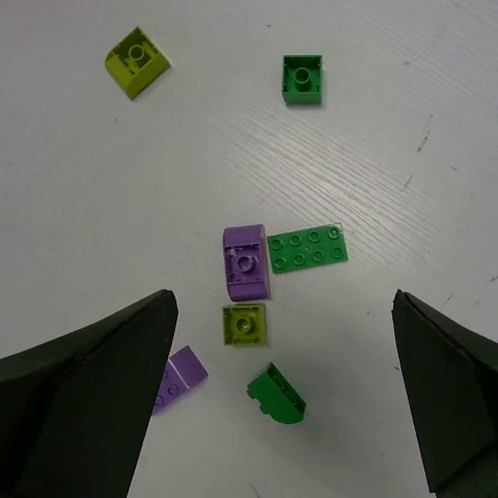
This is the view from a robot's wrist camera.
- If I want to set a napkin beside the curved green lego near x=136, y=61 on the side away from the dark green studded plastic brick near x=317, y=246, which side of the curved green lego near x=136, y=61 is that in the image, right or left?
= left
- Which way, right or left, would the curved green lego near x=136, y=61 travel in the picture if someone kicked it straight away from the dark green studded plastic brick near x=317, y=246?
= left
